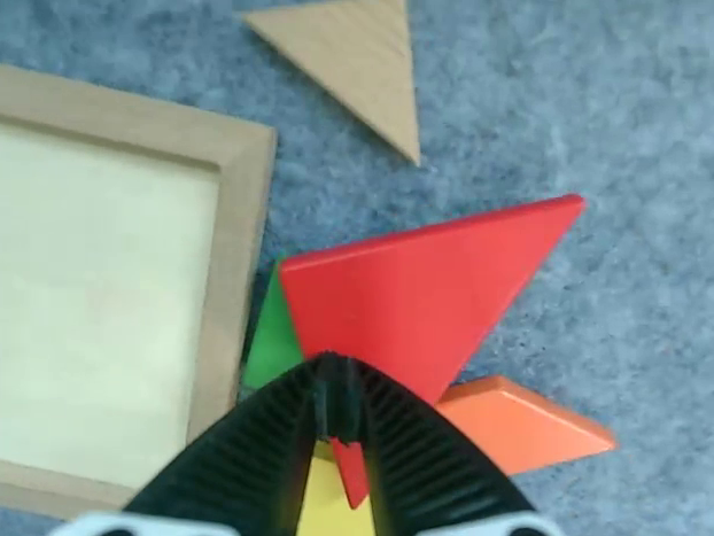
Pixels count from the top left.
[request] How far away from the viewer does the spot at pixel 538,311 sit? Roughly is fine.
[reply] 13 centimeters
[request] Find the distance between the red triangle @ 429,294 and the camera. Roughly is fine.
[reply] 11 centimeters
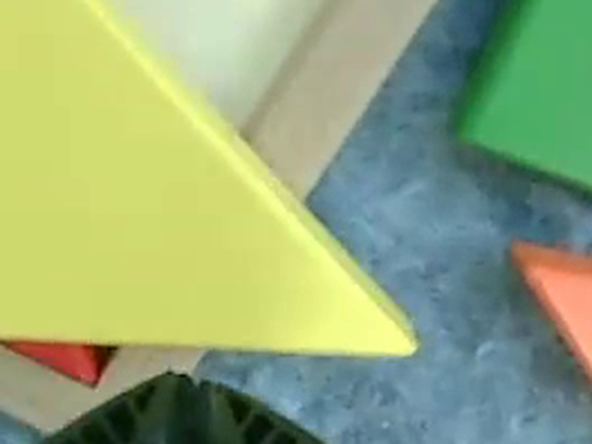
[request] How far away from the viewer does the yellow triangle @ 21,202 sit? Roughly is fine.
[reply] 12 centimeters
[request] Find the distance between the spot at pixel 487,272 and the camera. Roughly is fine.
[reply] 14 centimeters
